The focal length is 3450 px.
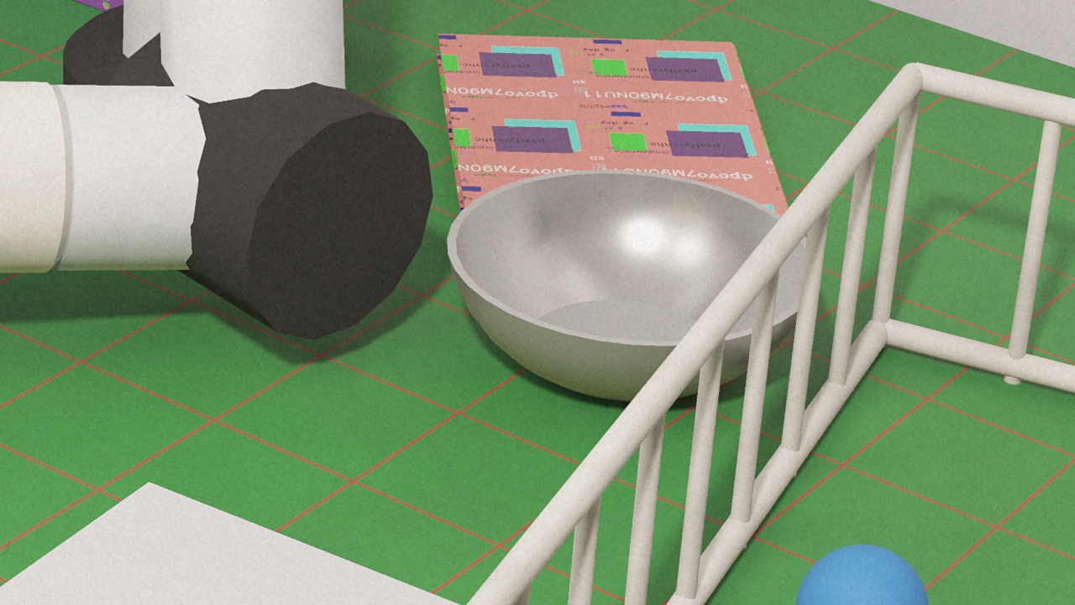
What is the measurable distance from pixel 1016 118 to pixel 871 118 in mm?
282

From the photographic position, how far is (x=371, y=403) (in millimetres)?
1157

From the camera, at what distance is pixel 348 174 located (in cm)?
113.1

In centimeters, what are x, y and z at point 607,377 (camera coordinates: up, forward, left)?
(-2.5, 113.5, -2.3)

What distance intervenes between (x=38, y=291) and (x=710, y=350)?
31.4 cm

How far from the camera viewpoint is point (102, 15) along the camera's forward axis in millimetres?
1332

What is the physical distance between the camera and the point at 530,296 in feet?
3.977

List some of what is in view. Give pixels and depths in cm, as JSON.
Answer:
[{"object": "bowl", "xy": [611, 273], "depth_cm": 122.9}]

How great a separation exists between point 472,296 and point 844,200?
0.725 ft

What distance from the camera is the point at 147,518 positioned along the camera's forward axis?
1.040 meters

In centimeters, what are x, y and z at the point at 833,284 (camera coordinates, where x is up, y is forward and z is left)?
(0.7, 125.6, -10.8)

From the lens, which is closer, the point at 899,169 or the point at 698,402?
the point at 698,402

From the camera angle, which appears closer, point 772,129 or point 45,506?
point 45,506

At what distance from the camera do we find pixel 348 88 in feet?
4.503

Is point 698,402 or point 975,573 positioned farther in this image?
point 975,573

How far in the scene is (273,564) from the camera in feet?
3.356

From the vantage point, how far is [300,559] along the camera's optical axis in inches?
40.40

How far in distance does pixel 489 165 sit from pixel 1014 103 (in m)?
0.230
